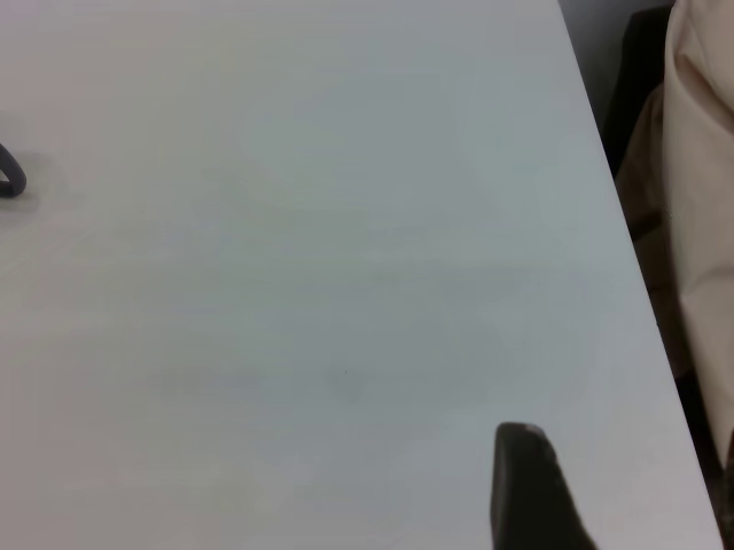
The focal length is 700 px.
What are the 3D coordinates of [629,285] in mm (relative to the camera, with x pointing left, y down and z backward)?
(-211, 4, -554)

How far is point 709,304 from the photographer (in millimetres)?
614

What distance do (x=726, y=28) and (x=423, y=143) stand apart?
0.277 m

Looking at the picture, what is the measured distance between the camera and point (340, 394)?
1.622ft

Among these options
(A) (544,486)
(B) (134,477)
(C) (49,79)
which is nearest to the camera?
(A) (544,486)

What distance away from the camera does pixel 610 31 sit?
0.894 m

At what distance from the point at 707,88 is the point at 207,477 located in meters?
0.538

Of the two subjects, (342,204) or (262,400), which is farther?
(342,204)

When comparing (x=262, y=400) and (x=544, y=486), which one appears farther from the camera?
(x=262, y=400)

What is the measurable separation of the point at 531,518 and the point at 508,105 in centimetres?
60.5

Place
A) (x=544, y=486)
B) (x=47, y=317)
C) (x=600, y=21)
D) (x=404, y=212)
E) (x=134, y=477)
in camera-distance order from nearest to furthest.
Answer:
(x=544, y=486) < (x=134, y=477) < (x=47, y=317) < (x=404, y=212) < (x=600, y=21)

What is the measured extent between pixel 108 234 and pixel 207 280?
0.091 meters

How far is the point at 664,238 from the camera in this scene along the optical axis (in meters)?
0.688

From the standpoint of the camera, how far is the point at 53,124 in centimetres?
61.3

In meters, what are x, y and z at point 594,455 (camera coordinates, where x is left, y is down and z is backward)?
(-0.160, 0.119, -0.480)

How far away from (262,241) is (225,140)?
0.113m

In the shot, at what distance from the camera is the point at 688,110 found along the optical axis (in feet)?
2.077

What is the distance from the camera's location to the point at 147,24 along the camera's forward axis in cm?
68.5

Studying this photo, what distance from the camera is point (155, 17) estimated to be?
690 mm

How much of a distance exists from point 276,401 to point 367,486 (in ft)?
0.282

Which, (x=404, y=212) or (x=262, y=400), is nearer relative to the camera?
(x=262, y=400)

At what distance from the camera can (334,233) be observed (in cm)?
56.7

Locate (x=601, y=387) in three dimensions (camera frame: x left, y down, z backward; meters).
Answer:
(-0.174, 0.077, -0.507)
